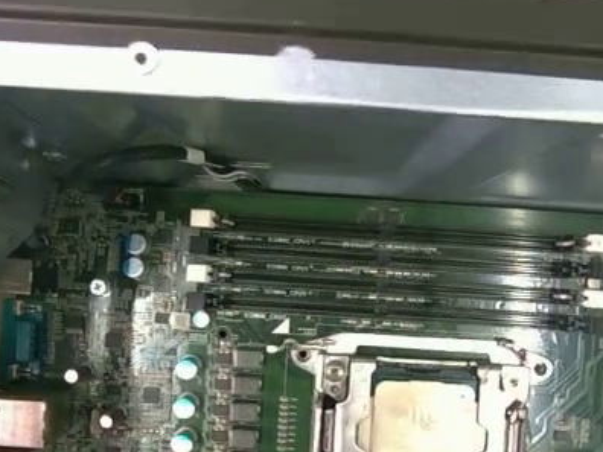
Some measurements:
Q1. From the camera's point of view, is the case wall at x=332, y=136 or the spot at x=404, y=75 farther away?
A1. the case wall at x=332, y=136

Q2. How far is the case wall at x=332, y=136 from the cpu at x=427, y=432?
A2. ~127 mm

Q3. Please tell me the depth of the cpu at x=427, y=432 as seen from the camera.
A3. ~228 mm

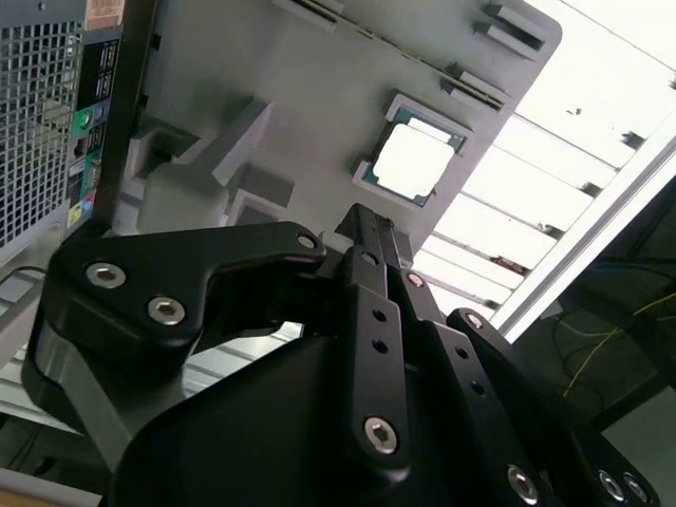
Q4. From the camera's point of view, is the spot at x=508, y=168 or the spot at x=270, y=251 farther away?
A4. the spot at x=508, y=168

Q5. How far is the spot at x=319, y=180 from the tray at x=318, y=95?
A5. ~58 mm

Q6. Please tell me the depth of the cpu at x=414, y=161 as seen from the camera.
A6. ~273 mm

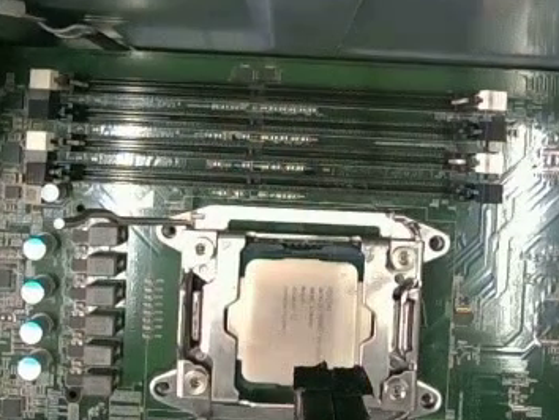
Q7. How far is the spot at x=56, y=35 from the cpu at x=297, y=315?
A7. ~124 mm

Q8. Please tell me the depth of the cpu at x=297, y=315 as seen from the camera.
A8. ~219 mm

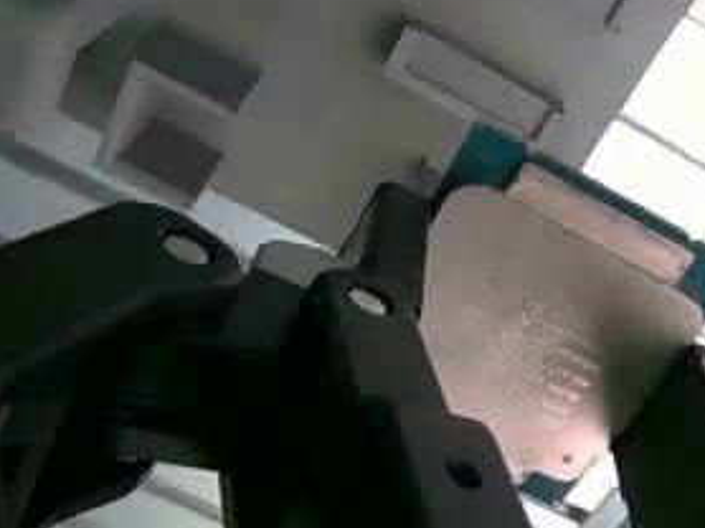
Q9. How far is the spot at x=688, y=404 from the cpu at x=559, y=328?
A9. ~22 mm

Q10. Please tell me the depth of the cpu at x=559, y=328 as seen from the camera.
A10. ~144 mm

